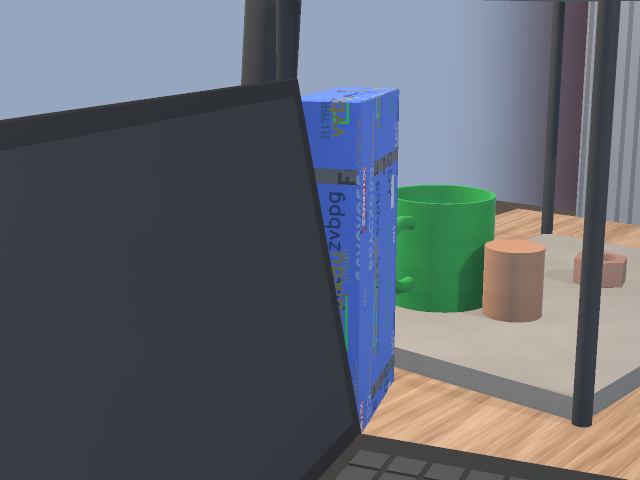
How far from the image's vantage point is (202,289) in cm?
38.4

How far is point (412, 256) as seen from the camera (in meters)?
0.711

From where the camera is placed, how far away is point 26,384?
28.9 cm

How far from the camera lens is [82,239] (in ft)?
1.048

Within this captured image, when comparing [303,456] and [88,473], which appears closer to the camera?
[88,473]

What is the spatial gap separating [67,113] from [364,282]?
0.780 ft

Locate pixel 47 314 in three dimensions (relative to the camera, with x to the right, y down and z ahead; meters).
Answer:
(-0.084, 0.023, 0.300)

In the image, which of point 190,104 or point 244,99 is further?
point 244,99

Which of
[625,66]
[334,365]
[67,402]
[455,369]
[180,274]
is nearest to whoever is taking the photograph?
[67,402]

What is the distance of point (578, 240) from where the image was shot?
3.088 feet

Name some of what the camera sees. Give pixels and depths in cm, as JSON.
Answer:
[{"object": "cylinder", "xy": [513, 280], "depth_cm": 68.4}]

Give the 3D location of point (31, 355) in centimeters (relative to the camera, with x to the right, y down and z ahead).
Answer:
(-8.6, 3.5, 29.2)

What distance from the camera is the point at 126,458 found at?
32.9 centimetres

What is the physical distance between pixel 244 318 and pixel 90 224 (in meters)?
0.106

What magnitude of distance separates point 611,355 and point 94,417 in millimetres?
404

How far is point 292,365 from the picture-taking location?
0.449 metres

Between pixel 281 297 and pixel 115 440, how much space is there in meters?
0.137

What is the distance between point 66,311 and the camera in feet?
1.012
